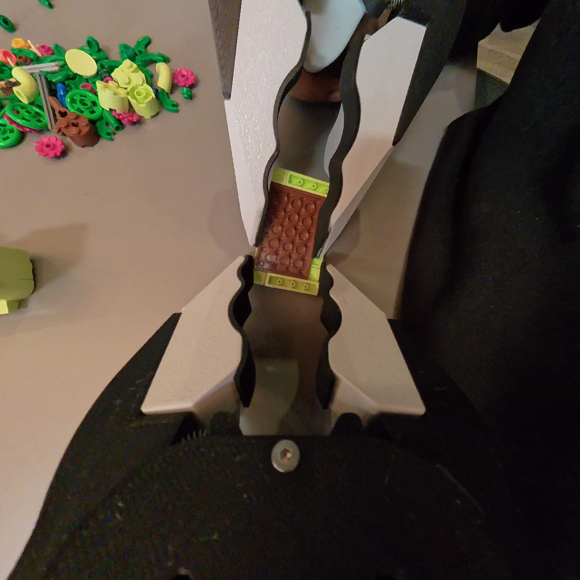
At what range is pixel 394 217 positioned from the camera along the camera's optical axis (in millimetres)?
173

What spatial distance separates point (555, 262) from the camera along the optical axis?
102 mm

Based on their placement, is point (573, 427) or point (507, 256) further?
point (507, 256)

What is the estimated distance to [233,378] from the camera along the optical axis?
69 mm

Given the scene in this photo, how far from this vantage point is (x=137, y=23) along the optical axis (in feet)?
0.59

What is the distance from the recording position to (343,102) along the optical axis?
114mm

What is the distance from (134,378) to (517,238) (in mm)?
170

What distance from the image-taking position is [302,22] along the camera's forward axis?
9.0 cm

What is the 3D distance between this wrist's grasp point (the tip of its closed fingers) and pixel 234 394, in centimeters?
9.6

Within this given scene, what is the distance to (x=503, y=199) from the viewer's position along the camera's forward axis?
0.425 feet

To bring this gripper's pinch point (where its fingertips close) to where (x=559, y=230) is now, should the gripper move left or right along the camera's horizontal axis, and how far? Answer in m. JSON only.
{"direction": "right", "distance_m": 0.115}

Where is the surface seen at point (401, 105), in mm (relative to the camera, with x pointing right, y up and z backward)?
(49, 80, -106)

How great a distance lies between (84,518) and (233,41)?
0.465 feet

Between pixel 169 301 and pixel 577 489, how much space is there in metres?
0.18

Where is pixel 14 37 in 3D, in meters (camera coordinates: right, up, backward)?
(-0.186, 0.171, -0.164)

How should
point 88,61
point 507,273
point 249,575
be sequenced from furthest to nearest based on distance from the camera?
point 88,61 → point 507,273 → point 249,575

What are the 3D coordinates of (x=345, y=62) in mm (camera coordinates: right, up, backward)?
(24, 100, -107)

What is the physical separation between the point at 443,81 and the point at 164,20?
0.23 m

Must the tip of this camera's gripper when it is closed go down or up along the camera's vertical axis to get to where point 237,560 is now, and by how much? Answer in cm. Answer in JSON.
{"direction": "down", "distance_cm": 5.7}

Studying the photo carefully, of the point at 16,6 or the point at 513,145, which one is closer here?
the point at 513,145

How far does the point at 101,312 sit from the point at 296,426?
4.94 inches

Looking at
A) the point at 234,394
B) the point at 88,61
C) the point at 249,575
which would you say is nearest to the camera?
the point at 249,575

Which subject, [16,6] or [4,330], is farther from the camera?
[16,6]

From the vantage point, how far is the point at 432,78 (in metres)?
0.10

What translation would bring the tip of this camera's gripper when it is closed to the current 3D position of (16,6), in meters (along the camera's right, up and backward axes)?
(-0.191, 0.183, -0.017)

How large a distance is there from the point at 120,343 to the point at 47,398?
4.1cm

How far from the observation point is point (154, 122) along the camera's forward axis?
16.5 cm
